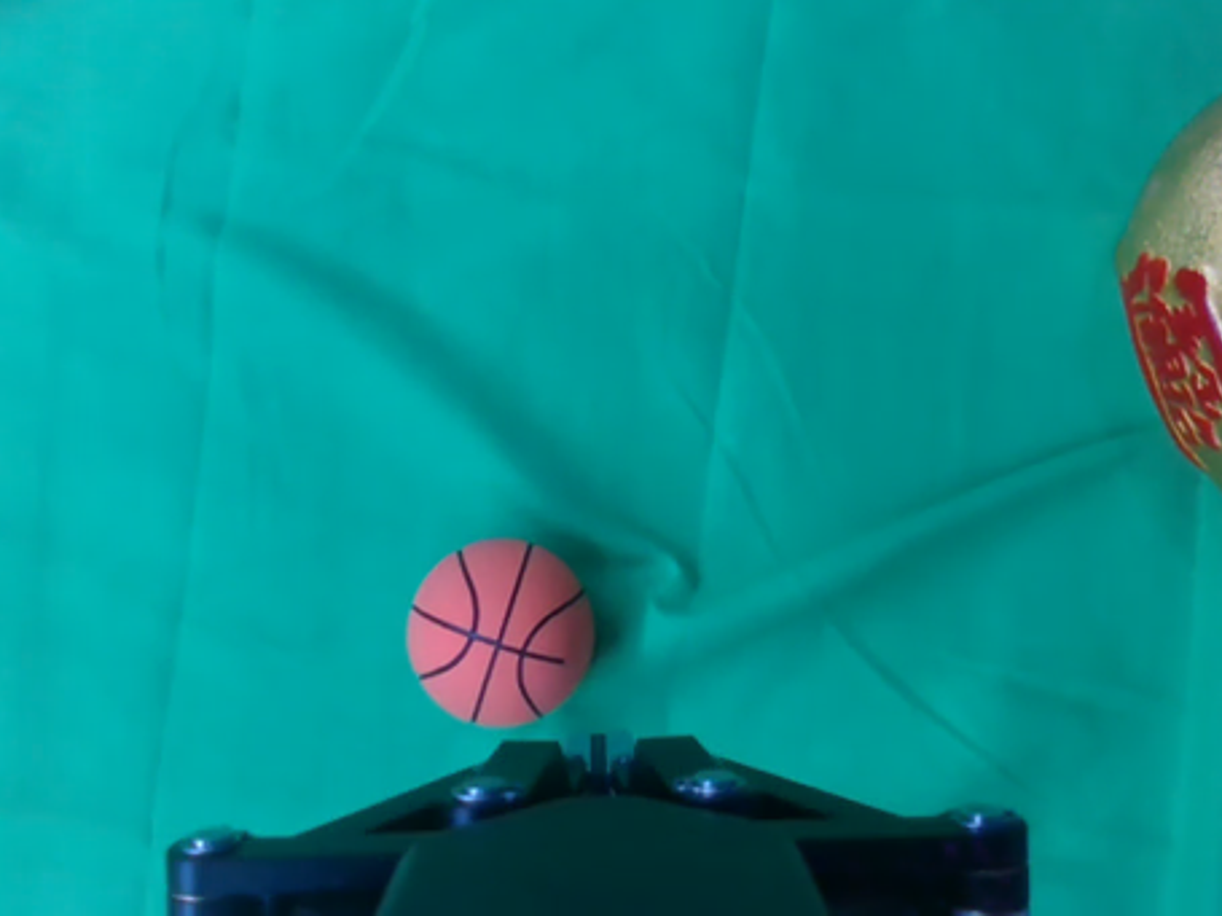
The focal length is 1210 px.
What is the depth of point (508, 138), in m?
0.419
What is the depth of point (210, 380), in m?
0.418
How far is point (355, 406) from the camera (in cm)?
41.8
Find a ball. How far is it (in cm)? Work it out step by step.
Pixel: (500, 619)
Endpoints: (409, 633), (592, 633)
Size in the image = 592 - 409 = 183 px
Physical size: about 5.6 cm
Distance = focal length * physical size / size in the image = 1210 * 5.6 / 183 = 37.0 cm
